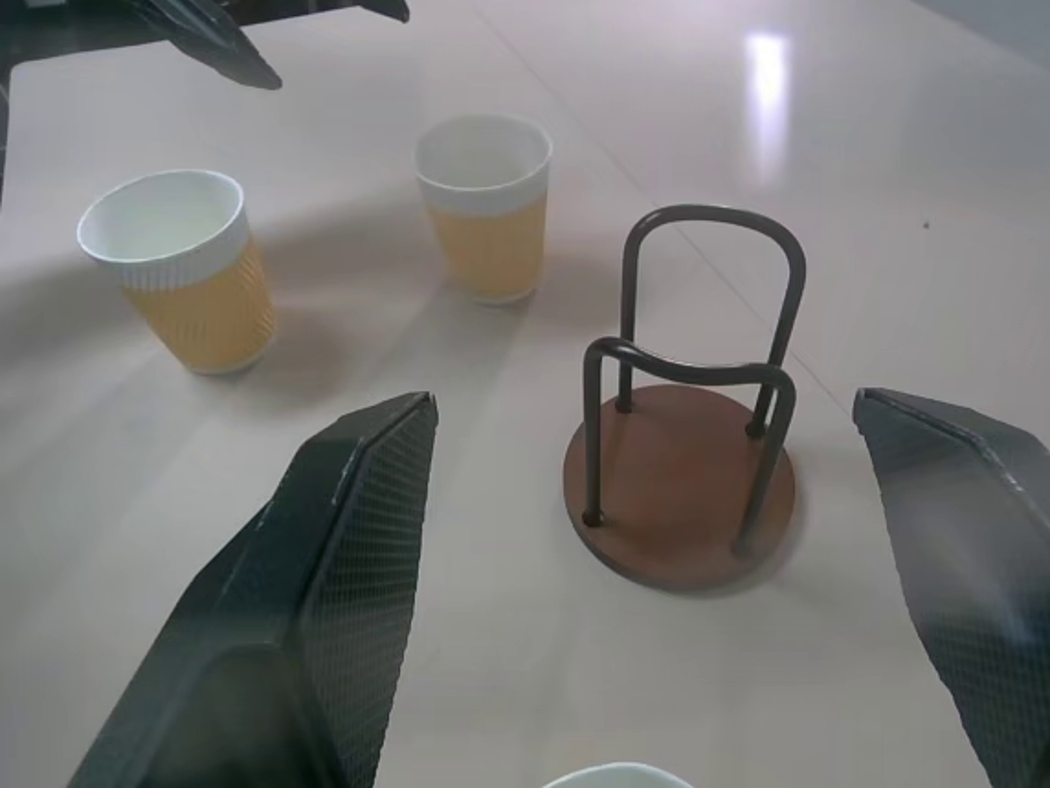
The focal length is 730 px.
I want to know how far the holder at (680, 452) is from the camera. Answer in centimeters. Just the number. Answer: 34
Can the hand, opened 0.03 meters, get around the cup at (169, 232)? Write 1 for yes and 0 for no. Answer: 0
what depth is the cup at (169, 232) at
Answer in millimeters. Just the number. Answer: 349
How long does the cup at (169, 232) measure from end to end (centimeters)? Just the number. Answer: 10
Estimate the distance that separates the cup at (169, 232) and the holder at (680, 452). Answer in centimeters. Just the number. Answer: 27
